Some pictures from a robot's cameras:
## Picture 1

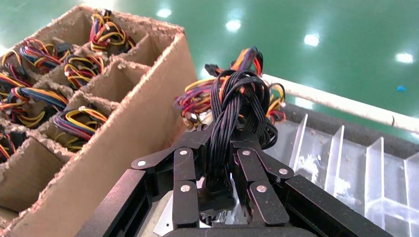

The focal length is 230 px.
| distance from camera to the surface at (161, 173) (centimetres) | 10.9 |
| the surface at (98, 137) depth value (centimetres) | 29.8 |
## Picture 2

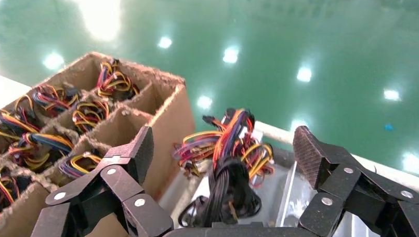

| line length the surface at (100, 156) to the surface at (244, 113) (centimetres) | 25.8 |
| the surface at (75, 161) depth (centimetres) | 35.9 |
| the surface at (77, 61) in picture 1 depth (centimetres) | 41.0 |
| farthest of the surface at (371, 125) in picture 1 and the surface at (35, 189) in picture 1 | surface at (371, 125) in picture 1 |
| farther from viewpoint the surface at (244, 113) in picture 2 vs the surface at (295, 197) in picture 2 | surface at (295, 197) in picture 2 |
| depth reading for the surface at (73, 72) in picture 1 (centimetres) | 37.9 |
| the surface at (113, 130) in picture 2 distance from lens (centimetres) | 44.1 |
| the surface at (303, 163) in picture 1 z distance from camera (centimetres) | 46.9 |
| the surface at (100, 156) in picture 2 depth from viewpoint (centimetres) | 38.9 |
